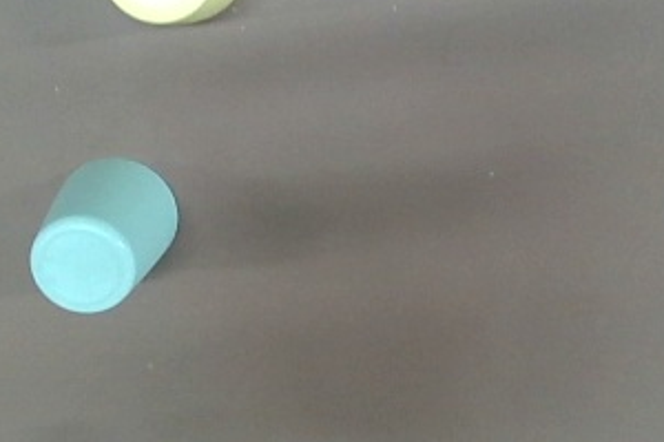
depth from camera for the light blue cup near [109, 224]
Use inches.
Around 17.7in
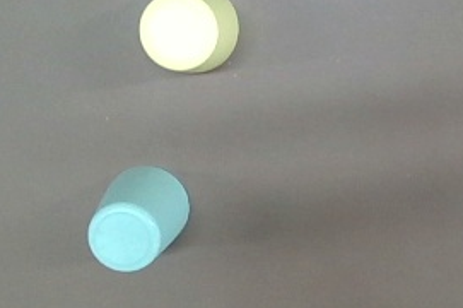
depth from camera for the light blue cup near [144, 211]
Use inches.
Around 19.8in
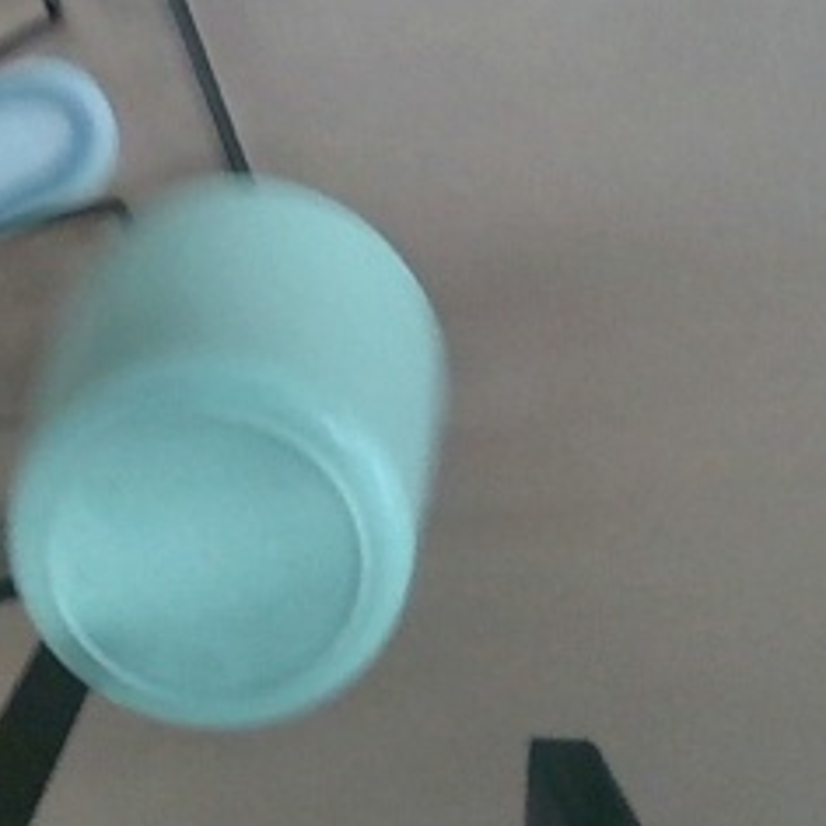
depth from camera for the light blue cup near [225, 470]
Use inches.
Around 6.9in
